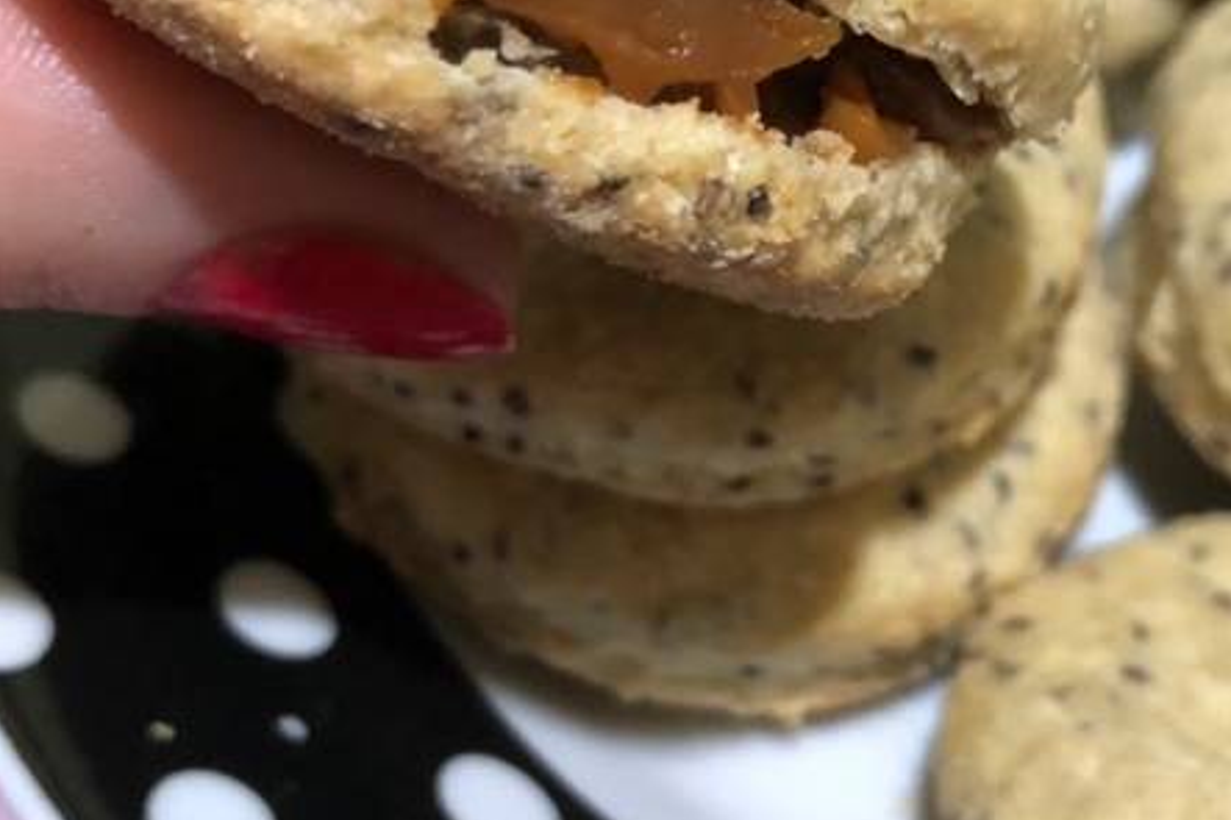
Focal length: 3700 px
what depth is the stack of cookies seen at [754, 462] at
Reply in plain English.
The distance from the camera to the stack of cookies seen at [754, 462] is 26.4 centimeters.
closer to camera: pixel [159, 259] or pixel [1051, 593]? Reply in plain English.
Of pixel [159, 259] and pixel [1051, 593], nearest the camera position is pixel [159, 259].
What distance is the round cookie seen at [734, 571] from the camera at? Reply in plain English.
The range from the camera to the round cookie seen at [734, 571] is 27.4 centimeters.
is pixel [654, 435] closer than 50 centimeters to the camera
Yes or no?
yes
